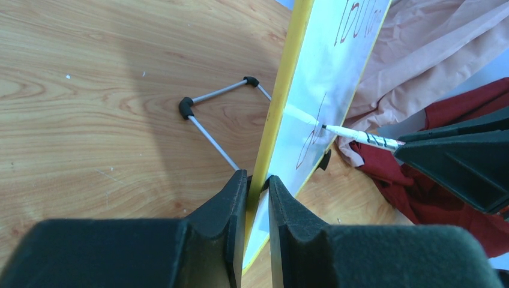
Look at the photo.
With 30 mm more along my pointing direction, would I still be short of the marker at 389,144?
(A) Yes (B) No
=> A
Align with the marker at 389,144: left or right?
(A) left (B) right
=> B
